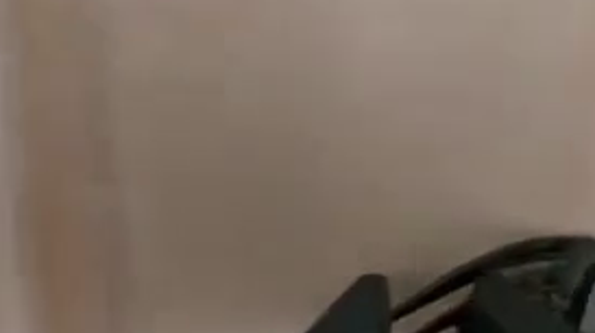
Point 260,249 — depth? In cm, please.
~10.5 cm.

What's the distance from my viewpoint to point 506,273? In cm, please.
~11.2 cm.

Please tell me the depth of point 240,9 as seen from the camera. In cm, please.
~9.6 cm.

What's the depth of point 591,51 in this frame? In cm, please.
~10.6 cm.

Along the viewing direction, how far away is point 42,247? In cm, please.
~9.9 cm.

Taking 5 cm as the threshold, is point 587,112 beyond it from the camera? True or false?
True.

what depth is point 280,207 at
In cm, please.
~10.4 cm.

